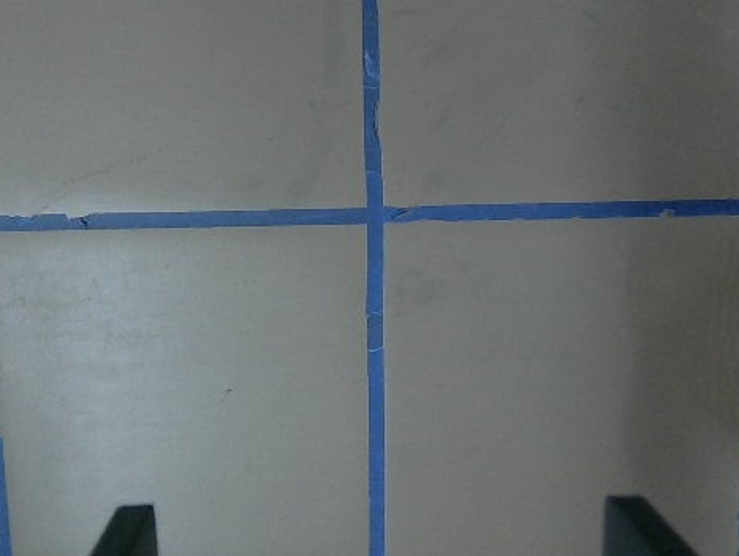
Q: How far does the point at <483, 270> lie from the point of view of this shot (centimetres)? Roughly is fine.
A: 46 centimetres, roughly.
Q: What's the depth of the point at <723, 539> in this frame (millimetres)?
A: Depth: 502 millimetres.
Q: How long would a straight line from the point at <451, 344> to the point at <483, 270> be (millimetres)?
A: That's roughly 51 millimetres.
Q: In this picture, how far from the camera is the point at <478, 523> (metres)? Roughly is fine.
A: It's 0.49 metres away.
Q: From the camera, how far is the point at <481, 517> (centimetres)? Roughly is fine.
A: I'd estimate 49 centimetres.
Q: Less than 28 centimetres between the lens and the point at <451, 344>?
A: No
